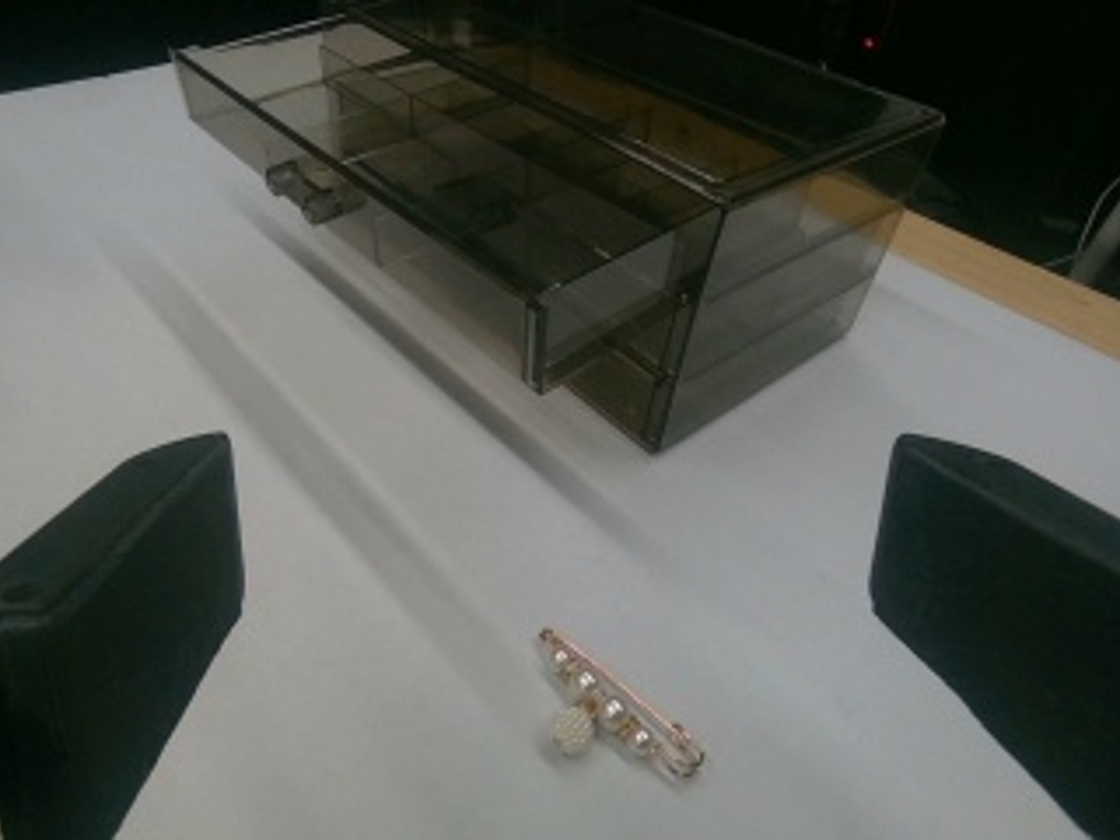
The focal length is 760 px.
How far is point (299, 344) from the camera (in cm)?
33.1
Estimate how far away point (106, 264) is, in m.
0.371
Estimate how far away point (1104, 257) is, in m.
1.433
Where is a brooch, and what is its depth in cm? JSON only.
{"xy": [621, 712], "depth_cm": 20.8}
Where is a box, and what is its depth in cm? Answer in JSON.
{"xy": [712, 211], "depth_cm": 21.9}
